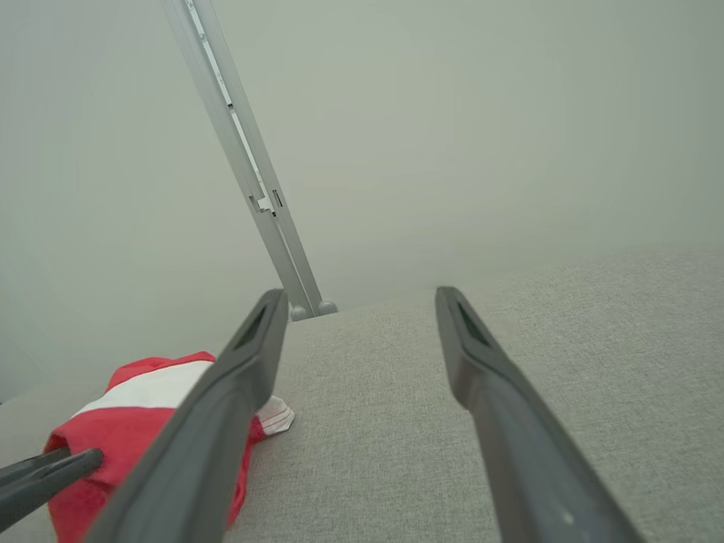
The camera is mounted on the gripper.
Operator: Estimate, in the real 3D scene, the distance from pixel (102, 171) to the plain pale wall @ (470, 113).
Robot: 730mm
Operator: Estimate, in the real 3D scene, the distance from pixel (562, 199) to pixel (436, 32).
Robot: 375mm
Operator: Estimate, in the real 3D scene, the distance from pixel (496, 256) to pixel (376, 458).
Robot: 585mm
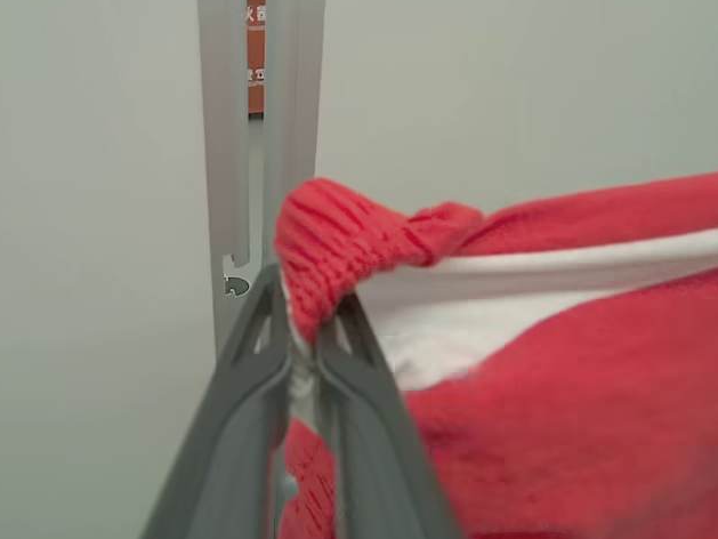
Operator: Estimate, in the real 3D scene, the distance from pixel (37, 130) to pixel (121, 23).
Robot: 82mm
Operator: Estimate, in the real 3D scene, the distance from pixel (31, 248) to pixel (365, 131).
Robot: 245mm
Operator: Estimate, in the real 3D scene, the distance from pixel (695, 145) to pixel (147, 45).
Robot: 496mm
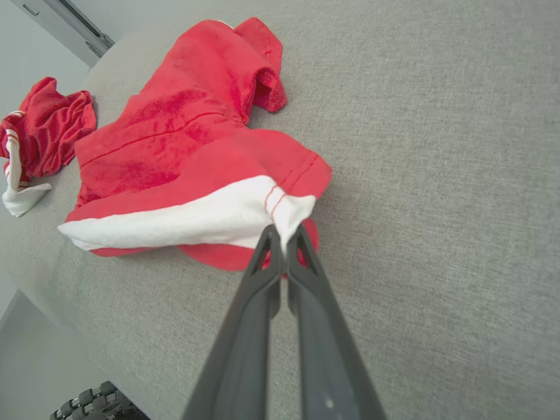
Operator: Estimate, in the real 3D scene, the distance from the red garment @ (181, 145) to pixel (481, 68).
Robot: 228mm
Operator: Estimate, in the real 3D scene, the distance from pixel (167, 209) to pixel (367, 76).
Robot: 187mm
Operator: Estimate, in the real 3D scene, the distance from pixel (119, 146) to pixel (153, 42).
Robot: 312mm
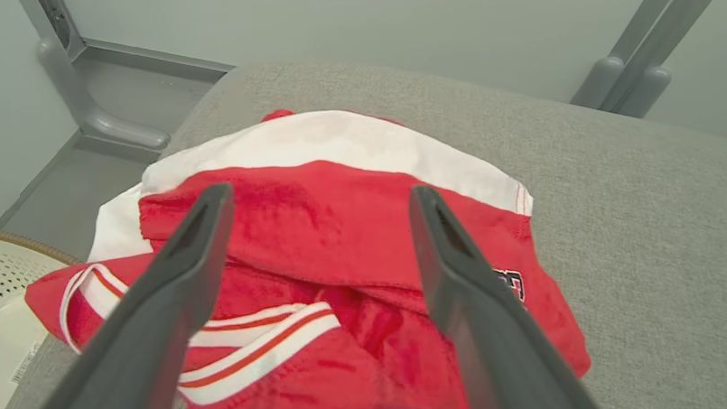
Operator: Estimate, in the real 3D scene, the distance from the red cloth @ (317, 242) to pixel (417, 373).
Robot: 75mm
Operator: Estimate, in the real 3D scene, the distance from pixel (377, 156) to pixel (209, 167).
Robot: 97mm
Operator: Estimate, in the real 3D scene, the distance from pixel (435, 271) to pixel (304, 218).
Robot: 140mm
